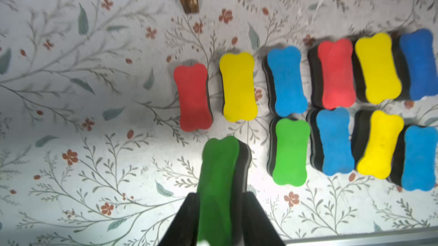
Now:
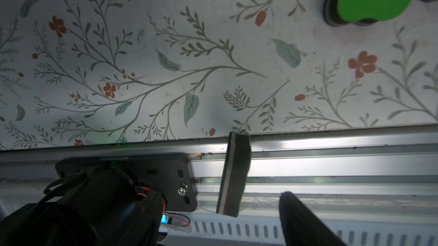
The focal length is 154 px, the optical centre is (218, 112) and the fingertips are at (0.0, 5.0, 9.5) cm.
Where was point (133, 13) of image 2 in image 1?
[141, 155]
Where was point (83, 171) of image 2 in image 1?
out of view
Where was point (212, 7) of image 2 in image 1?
[199, 158]
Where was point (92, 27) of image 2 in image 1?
[103, 161]
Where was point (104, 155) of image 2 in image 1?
out of view
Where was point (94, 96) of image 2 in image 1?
[90, 213]
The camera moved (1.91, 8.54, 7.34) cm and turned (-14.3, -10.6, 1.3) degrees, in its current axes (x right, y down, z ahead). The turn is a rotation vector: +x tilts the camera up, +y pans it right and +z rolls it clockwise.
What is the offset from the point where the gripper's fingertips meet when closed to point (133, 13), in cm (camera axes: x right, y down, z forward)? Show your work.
Same point in image 1: (141, 155)
Lens distortion: small, but non-square pixels can throw off triangulation
Estimated depth ≈ 14.0 cm
Right of the camera ≈ -7.7 cm
Down from the camera ≈ -8.5 cm
Offset = (right, down, depth) − fingertips = (-7.7, -8.5, 14.0) − (0.0, 5.0, 9.5) = (-7.7, -13.5, 4.5) cm
Between the fingers? no
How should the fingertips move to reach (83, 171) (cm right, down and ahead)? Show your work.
Same point in image 1: out of view, so can't triangulate
Estimated depth ≈ 19.7 cm
Right of the camera ≈ -17.2 cm
Down from the camera ≈ 7.0 cm
Offset = (right, down, depth) − fingertips = (-17.2, 7.0, 19.7) − (0.0, 5.0, 9.5) = (-17.2, 2.0, 10.2) cm
Between the fingers? no
